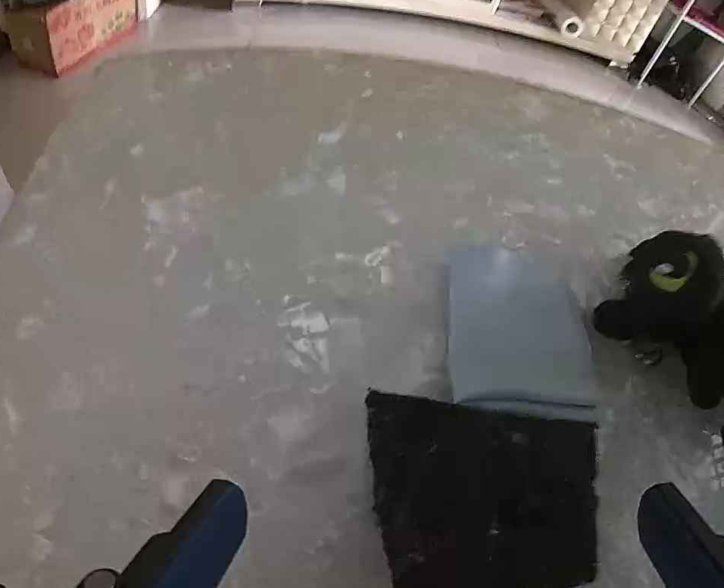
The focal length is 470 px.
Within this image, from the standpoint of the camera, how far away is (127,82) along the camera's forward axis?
27.6 centimetres

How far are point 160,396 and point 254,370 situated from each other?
1.56 inches

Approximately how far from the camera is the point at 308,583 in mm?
137

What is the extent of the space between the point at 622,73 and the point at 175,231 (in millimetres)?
1778

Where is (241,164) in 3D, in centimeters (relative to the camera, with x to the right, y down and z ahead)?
(-6.6, -7.0, 24.0)

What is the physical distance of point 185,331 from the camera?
0.603ft

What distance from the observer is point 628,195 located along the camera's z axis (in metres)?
0.28

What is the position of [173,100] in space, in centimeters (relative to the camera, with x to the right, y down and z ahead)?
(-12.6, -12.7, 26.7)

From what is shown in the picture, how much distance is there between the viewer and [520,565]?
13.8 cm

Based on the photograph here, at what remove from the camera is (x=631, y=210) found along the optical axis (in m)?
0.27

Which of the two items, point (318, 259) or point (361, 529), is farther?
point (318, 259)

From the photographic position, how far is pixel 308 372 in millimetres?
181

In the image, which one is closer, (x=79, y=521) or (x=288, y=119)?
(x=79, y=521)

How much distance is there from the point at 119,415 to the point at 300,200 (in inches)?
5.19

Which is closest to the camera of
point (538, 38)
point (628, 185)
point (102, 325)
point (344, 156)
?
point (102, 325)

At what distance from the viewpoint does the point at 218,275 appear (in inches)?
7.89

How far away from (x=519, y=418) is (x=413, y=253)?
0.305 ft

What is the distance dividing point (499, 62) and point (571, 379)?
1310 millimetres

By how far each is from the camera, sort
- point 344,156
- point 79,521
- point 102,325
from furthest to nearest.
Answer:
point 344,156
point 102,325
point 79,521

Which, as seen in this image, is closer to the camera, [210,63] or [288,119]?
[288,119]

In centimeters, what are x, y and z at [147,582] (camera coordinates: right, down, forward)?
(-4.0, 4.8, 6.4)

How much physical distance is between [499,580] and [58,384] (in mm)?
190

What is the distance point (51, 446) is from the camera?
0.15 meters
